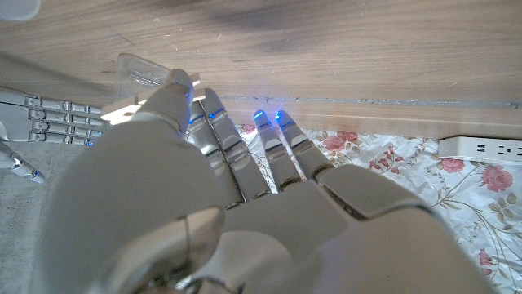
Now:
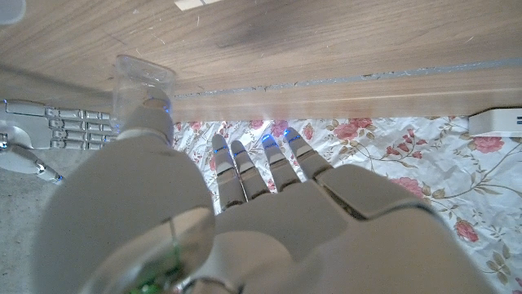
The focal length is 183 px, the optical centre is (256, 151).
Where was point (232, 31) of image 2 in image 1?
[250, 49]
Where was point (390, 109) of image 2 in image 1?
[374, 127]
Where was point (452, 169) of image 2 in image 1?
[423, 185]
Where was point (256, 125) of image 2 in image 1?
[248, 129]
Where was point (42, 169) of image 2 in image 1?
[17, 163]
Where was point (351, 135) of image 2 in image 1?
[338, 148]
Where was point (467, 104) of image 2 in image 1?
[439, 130]
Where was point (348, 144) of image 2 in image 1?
[336, 155]
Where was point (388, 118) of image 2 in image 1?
[372, 134]
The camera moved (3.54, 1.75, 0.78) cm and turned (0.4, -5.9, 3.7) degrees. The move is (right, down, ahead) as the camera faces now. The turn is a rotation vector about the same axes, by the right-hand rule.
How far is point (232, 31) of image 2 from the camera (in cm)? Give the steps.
Same point in image 1: (250, 49)
Lens distortion: small, but non-square pixels can throw off triangulation
Estimated depth ≈ 20.9 cm
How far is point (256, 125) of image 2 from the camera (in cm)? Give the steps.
Same point in image 1: (248, 129)
Lens distortion: small
Corrected for the turn = (248, 129) rotated by (-0.4, 5.9, -3.7) degrees = (265, 130)
Disparity in x = 265 - 256 = 9 px, too small to triangulate
Estimated depth ≈ 65.6 cm
